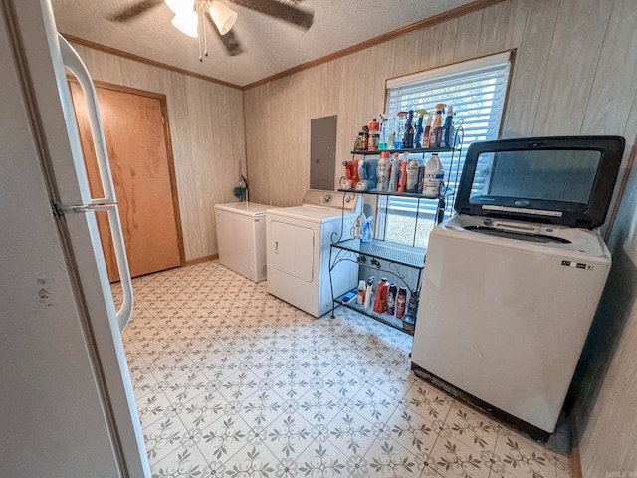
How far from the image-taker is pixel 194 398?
57.5 inches

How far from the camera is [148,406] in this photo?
1.41 metres

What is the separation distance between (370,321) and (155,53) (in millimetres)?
3365

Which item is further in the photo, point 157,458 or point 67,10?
point 67,10

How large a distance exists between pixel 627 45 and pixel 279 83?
2.82m

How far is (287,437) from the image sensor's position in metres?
1.26

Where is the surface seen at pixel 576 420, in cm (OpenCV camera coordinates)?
(132, 93, 129)

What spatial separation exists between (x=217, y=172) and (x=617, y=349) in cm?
384

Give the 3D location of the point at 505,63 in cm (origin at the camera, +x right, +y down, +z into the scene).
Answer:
(123, -116, 167)

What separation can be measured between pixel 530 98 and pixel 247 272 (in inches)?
115

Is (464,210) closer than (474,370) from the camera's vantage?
No

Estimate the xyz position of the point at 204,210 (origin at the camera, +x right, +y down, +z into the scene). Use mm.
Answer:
(-1558, -388, 3465)

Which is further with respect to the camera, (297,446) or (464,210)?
(464,210)

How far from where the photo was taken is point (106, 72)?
2.51 meters

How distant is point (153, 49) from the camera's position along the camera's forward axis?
2.47 m

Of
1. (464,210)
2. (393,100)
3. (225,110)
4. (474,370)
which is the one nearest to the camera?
(474,370)

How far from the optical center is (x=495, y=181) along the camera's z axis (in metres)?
1.77

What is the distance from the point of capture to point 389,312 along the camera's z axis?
2055mm

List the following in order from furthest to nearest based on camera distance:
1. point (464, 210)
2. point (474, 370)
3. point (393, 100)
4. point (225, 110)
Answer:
point (225, 110)
point (393, 100)
point (464, 210)
point (474, 370)

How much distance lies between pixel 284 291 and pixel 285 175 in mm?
1517

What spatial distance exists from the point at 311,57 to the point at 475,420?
3.18 metres

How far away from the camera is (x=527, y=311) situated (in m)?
1.17

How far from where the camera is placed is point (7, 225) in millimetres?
440
